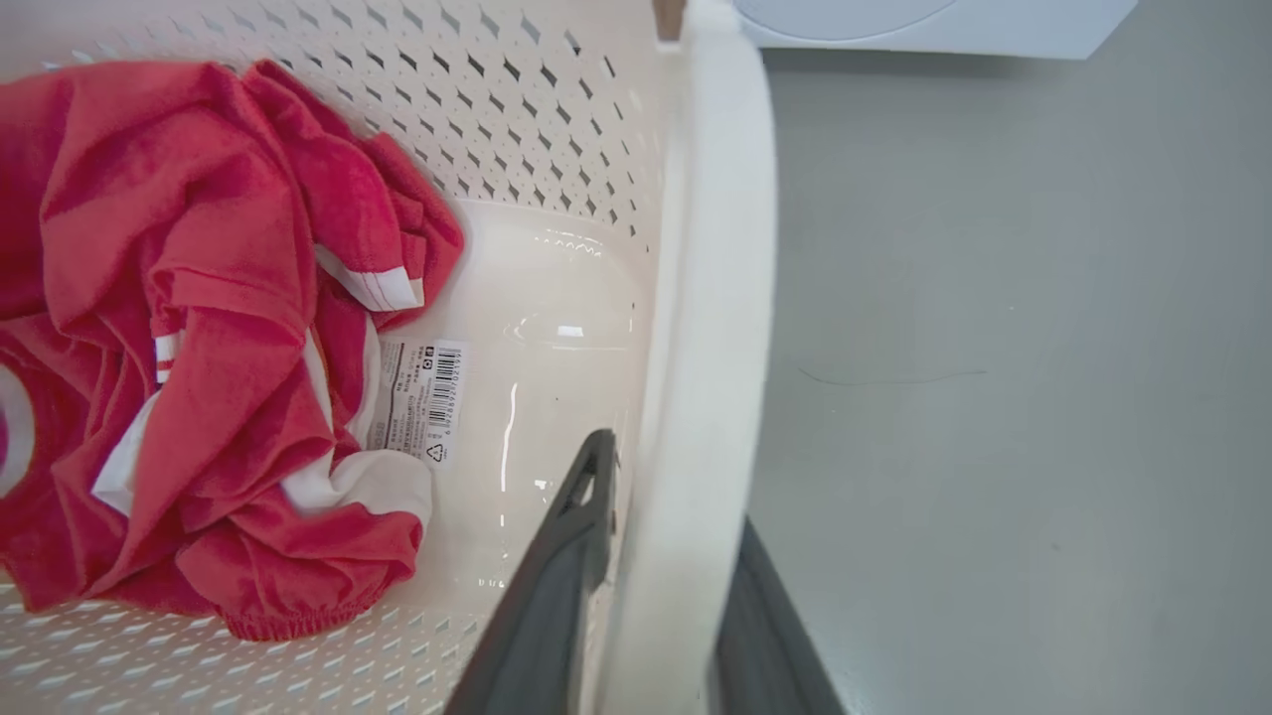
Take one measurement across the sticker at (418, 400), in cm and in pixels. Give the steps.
Actual size ≈ 3.2 cm
Edge pixels: (386, 396), (460, 407)
Size in the image = √((460 − 386)² + (407 − 396)²) = 75 px
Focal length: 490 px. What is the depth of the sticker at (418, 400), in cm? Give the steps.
Distance = focal length × actual size / size in the image = 490 × 3.2 / 75 = 20.9 cm
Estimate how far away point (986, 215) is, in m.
0.193
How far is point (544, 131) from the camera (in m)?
0.157
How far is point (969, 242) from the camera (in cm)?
19.3
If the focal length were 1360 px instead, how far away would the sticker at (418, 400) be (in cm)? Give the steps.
Distance = focal length × actual size / size in the image = 1360 × 3.2 / 75 = 58.0 cm
